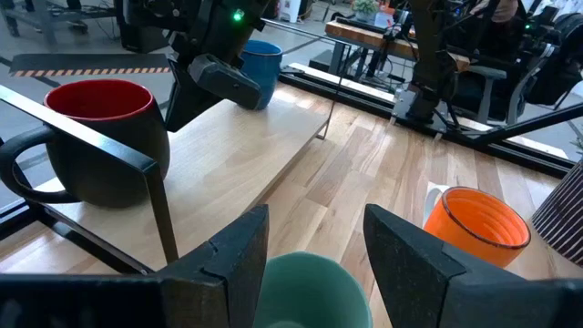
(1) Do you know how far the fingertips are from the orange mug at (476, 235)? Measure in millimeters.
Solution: approximately 236 mm
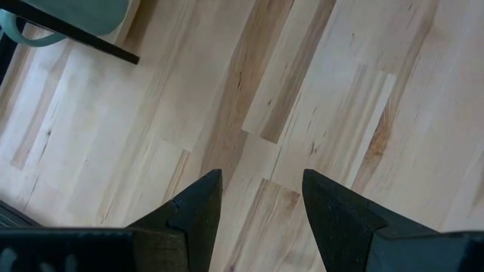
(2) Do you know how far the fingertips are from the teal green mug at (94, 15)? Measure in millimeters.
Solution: approximately 247 mm
